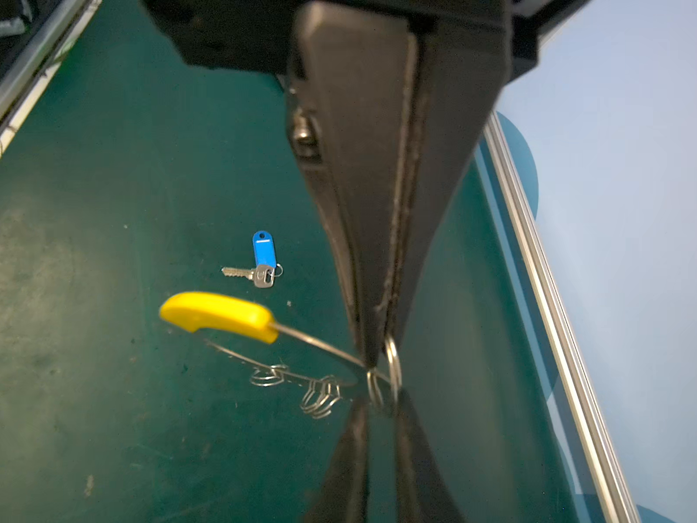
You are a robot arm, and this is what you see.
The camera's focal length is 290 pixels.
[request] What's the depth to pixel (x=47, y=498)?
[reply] approx. 226 millimeters
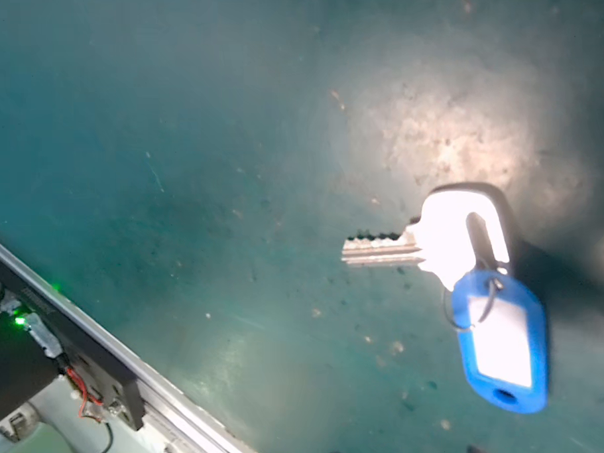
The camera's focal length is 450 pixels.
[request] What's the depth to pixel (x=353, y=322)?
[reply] approx. 147 millimeters
